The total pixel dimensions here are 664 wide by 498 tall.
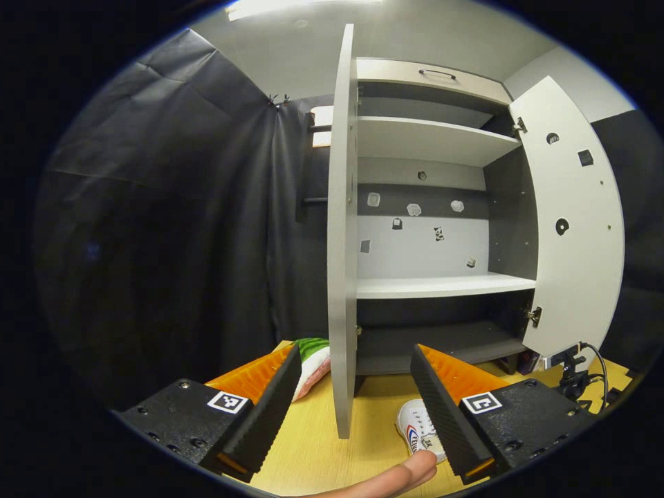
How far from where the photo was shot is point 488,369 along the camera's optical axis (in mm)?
422

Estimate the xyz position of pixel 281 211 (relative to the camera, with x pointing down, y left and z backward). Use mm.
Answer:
(-188, 227, -947)

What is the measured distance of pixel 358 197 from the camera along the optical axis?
687 millimetres

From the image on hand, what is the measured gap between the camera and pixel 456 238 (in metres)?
0.65

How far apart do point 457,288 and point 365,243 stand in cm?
34.7

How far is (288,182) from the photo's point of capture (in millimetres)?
943

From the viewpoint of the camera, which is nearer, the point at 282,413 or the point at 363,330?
the point at 282,413

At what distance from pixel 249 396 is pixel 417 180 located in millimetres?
747

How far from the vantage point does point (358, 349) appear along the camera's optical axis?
0.49m

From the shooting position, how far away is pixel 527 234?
0.41 metres

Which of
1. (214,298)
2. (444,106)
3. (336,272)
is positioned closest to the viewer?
(336,272)

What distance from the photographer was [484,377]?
0.08 metres

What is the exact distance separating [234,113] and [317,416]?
3.658ft

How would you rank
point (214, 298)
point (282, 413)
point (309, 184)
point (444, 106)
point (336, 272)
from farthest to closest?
point (309, 184)
point (214, 298)
point (444, 106)
point (336, 272)
point (282, 413)

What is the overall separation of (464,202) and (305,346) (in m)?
0.71

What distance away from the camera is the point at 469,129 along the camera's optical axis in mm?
409

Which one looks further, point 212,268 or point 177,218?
point 212,268

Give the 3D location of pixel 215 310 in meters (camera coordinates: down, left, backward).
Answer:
(0.235, 0.410, -0.664)

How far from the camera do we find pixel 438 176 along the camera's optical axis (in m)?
0.65

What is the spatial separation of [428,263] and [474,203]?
0.30m

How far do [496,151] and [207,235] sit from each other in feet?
3.16

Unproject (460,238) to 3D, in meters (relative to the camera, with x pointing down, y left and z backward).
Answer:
(-0.042, -0.427, -0.644)

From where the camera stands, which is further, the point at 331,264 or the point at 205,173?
the point at 205,173
